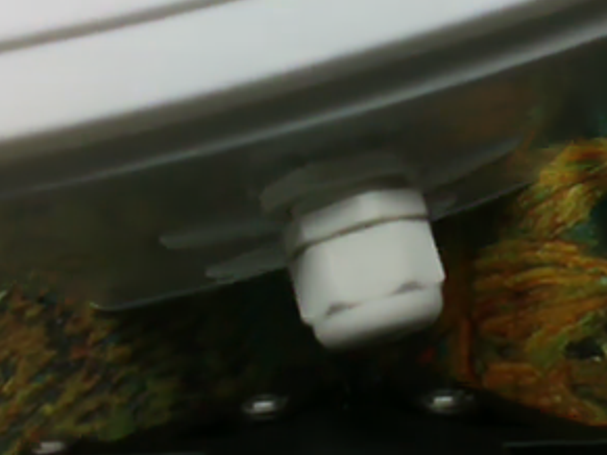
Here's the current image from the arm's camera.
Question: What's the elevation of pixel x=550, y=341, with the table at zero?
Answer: About 0.000 metres

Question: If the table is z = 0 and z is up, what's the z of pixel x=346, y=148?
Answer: About 0.171 metres

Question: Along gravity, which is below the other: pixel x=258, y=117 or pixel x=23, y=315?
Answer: Pixel x=23, y=315

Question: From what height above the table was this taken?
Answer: About 0.334 metres

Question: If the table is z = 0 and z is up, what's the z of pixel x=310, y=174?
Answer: About 0.167 metres

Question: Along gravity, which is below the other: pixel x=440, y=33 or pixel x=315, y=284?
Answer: Pixel x=315, y=284

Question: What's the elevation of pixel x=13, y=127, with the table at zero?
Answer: About 0.196 metres

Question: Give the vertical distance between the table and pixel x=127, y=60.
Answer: About 0.196 metres

